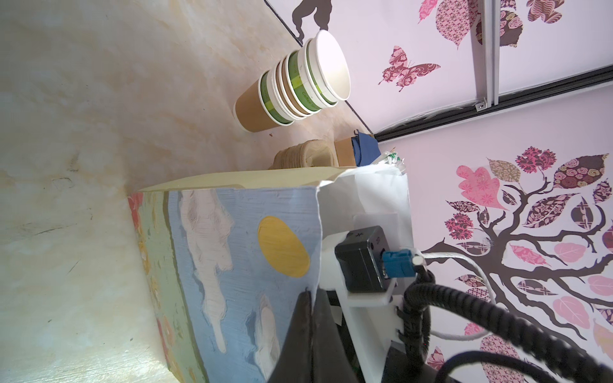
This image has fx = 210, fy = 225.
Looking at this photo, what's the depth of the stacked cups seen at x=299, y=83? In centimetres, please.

28.6

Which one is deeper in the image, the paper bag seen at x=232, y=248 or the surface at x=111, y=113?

surface at x=111, y=113

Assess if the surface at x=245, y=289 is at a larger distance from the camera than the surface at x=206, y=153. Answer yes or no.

no

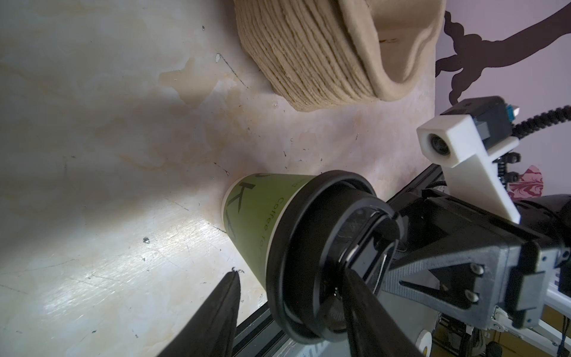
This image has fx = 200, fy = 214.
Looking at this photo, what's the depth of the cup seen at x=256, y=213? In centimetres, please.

12.1

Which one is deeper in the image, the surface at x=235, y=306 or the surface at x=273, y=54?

surface at x=273, y=54

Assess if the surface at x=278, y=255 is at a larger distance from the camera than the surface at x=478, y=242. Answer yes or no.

no

